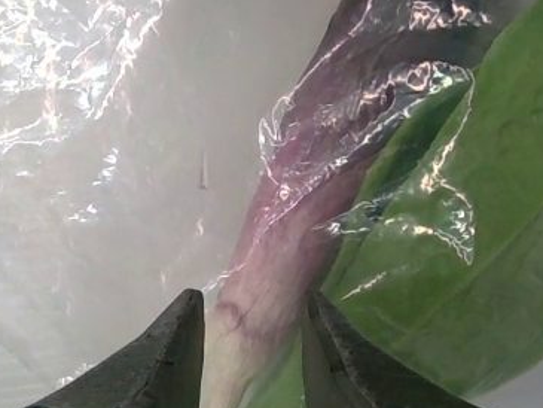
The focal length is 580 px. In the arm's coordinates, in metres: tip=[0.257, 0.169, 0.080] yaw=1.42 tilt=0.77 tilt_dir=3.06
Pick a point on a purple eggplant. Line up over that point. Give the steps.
Purple eggplant: at (406, 30)
Where the gripper would land: (258, 273)
Offset right in the image ~ 0.043 m
Offset up in the image ~ 0.072 m
Image right, in the arm's axes = (cos(yaw), sin(yaw)) = (cos(1.42), sin(1.42)) = (0.150, 0.989)
Image up, in the arm's axes = (-sin(yaw), cos(yaw)) = (-0.989, 0.150)
Move = offset right * image right + offset up * image up = 0.043 * (0.150, 0.989) + 0.072 * (-0.989, 0.150) = (-0.065, 0.053) m
Target = tip + move = (0.257, 0.169) + (-0.065, 0.053) = (0.192, 0.222) m
Length of the move = sqrt((-0.065)**2 + 0.053**2) = 0.084 m
Lined up already (within 0.02 m)? 0.084 >= 0.02, so no
